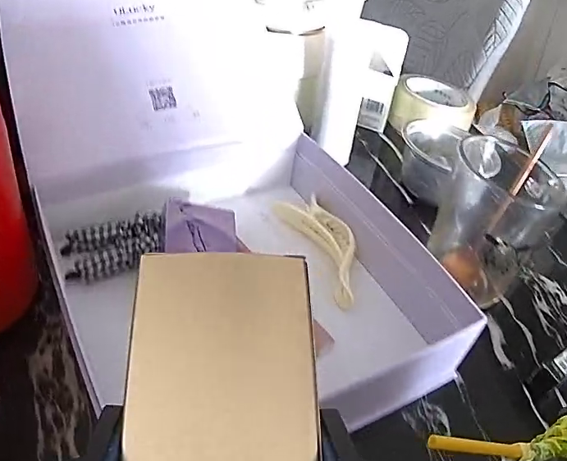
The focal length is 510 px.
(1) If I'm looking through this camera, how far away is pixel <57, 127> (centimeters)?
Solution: 33.0
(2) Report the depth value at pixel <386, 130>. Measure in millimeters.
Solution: 573
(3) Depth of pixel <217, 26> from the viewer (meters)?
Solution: 0.405
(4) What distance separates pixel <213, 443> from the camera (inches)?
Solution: 3.9
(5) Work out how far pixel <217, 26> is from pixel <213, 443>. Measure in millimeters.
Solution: 378
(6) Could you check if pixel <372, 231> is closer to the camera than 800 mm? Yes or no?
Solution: Yes.
